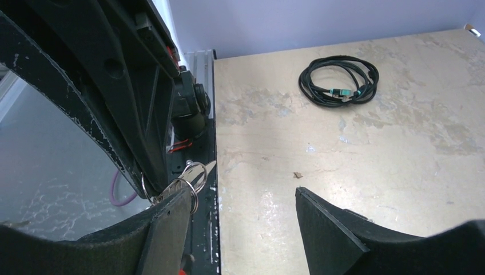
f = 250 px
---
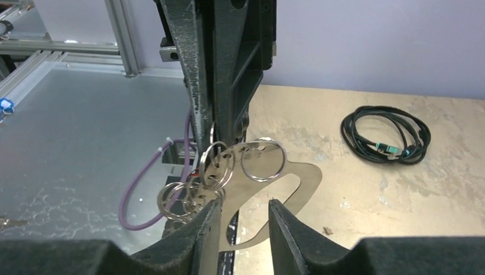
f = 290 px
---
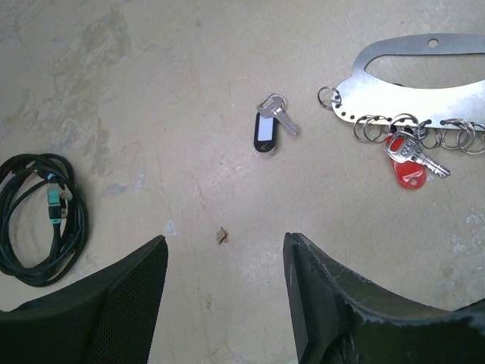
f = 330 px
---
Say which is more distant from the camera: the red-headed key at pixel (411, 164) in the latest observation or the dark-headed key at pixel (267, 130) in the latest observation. the dark-headed key
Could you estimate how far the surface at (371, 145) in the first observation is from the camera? It's about 47.1 cm away.
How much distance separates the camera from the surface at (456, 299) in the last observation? Around 24.6 cm.
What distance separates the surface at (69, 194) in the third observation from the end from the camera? 45.0 cm.
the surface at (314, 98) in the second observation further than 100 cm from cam No
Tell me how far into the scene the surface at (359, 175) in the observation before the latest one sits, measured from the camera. Looks like 53.2 cm.
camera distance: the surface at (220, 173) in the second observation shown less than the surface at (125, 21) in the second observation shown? Yes
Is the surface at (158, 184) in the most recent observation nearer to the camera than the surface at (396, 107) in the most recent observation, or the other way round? Pretty sure it's the surface at (396, 107) in the most recent observation.
